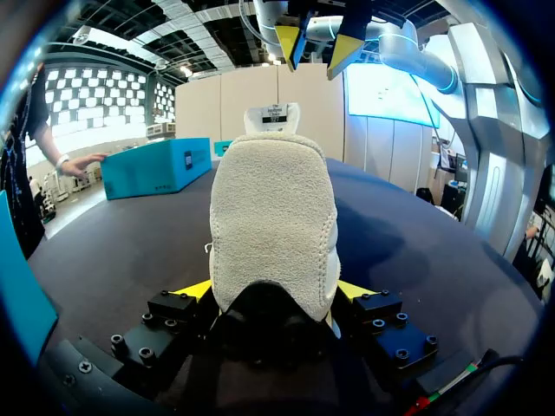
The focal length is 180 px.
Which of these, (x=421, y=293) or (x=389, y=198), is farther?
(x=389, y=198)

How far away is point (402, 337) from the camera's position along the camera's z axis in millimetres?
42

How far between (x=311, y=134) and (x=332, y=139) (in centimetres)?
26.3

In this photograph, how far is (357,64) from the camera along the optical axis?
1.38 meters

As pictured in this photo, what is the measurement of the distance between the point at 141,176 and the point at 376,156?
8.366ft

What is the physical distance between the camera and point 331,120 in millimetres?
1948

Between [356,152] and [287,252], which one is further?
[356,152]

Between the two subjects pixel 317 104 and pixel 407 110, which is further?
pixel 317 104

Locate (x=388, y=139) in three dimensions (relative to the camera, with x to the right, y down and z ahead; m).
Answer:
(1.541, -0.987, 2.026)

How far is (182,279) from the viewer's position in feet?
0.51

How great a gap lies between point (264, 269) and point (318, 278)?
0.073ft

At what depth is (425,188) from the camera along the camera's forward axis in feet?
6.32

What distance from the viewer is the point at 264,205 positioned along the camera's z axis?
0.238ft

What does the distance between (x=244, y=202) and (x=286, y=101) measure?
231.3cm

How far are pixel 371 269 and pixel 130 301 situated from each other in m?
0.24

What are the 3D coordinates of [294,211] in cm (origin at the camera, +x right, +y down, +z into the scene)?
(0.7, 0.0, 7.2)

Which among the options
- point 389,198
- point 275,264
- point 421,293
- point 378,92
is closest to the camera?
point 275,264

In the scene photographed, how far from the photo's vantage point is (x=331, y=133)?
201.4cm

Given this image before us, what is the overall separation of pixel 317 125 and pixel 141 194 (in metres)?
2.07

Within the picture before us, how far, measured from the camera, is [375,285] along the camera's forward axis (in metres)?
0.14

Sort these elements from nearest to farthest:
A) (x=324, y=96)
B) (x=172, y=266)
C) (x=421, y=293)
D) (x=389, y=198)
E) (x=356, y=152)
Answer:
(x=421, y=293) < (x=172, y=266) < (x=389, y=198) < (x=324, y=96) < (x=356, y=152)

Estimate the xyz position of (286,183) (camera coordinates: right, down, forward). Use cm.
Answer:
(0.4, -1.2, 7.3)

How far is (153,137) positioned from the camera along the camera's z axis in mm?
3367
